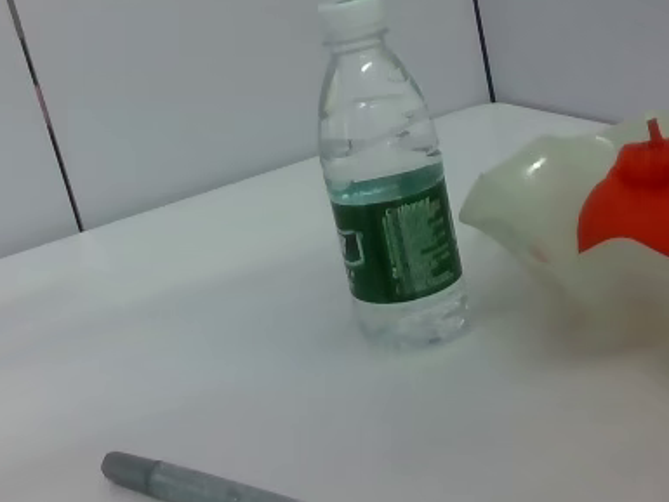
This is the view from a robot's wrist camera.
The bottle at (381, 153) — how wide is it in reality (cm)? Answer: approx. 5.7cm
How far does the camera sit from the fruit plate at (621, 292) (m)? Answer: approx. 0.483m
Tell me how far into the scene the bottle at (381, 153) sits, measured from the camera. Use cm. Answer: approx. 50.6cm
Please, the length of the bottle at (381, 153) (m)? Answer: approx. 0.176m
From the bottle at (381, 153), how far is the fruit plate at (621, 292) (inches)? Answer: approx. 5.0in
